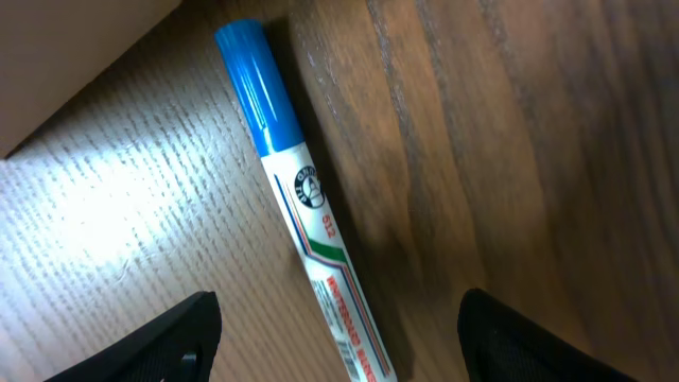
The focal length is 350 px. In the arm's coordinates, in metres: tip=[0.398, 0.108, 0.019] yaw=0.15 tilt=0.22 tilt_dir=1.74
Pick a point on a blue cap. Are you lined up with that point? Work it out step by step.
Blue cap: at (261, 91)
Where the gripper would land: (336, 286)
Gap right in the image ≈ -0.022 m
Gap up in the image ≈ 0.061 m
Image right, in the arm's axes = (cos(yaw), sin(yaw)) = (cos(0.15), sin(0.15)) = (0.989, 0.149)
Image up, in the arm's axes = (-sin(yaw), cos(yaw)) = (-0.149, 0.989)
Move = gap right × image right + gap up × image up = -0.022 × (0.989, 0.149) + 0.061 × (-0.149, 0.989) = (-0.031, 0.057) m
New position = tip + move = (0.398, 0.108) + (-0.031, 0.057) = (0.367, 0.165) m
Length of the move = √((-0.031)² + 0.057²) = 0.065 m
Lined up (within 0.02 m)? 0.065 ≥ 0.02, so no
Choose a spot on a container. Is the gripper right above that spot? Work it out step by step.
Container: at (73, 53)
Where the gripper would land: (336, 286)
Gap right in the image ≈ -0.071 m
Gap up in the image ≈ 0.070 m
Image right, in the arm's axes = (cos(yaw), sin(yaw)) = (cos(0.15), sin(0.15)) = (0.989, 0.149)
Image up, in the arm's axes = (-sin(yaw), cos(yaw)) = (-0.149, 0.989)
Move = gap right × image right + gap up × image up = -0.071 × (0.989, 0.149) + 0.070 × (-0.149, 0.989) = (-0.081, 0.059) m
New position = tip + move = (0.398, 0.108) + (-0.081, 0.059) = (0.317, 0.167) m
Length of the move = √((-0.081)² + 0.059²) = 0.100 m
Lined up (within 0.02 m)? 0.100 ≥ 0.02, so no
